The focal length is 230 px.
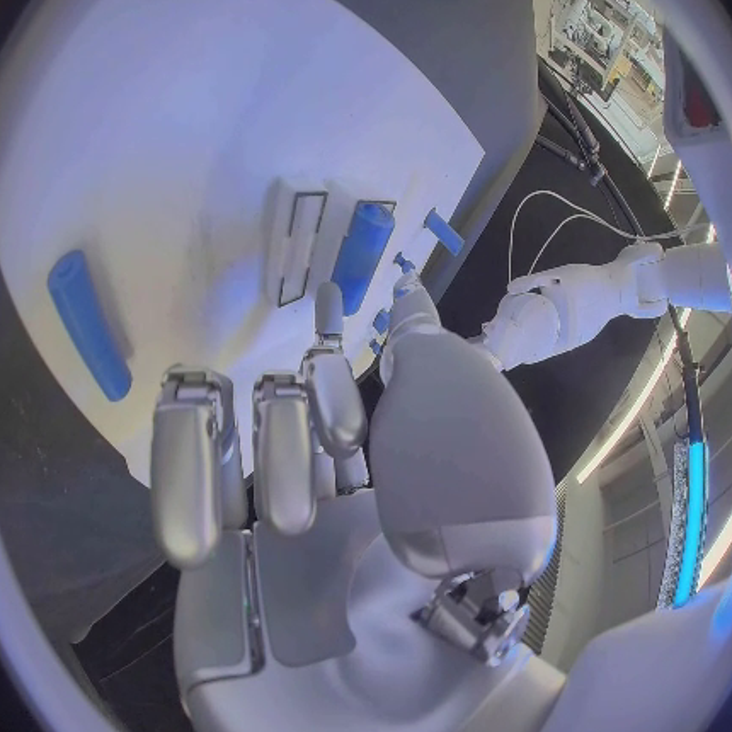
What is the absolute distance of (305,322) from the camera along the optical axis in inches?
7.00

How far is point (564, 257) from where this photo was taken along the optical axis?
464 millimetres

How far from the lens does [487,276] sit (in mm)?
591

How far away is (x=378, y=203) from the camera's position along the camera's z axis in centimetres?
11.9

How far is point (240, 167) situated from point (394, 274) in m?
0.20

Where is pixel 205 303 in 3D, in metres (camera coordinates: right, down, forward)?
(-0.076, -0.023, 0.093)

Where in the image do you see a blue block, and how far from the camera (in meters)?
[360,254], 0.124 meters

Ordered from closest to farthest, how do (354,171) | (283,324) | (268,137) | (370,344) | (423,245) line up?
(268,137)
(354,171)
(283,324)
(423,245)
(370,344)

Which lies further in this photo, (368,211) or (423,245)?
(423,245)

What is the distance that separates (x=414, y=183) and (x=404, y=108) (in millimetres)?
61

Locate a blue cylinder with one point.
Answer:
(87, 325)

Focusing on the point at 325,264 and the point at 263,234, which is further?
the point at 325,264

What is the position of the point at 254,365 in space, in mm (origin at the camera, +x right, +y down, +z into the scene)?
(-82, 0, 159)

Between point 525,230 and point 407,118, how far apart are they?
0.60 meters

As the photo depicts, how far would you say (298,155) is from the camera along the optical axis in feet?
0.27

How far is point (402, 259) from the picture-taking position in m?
0.22

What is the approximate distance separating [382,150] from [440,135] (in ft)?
0.23

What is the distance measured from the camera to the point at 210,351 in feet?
0.37

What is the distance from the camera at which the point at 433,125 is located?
5.02 inches
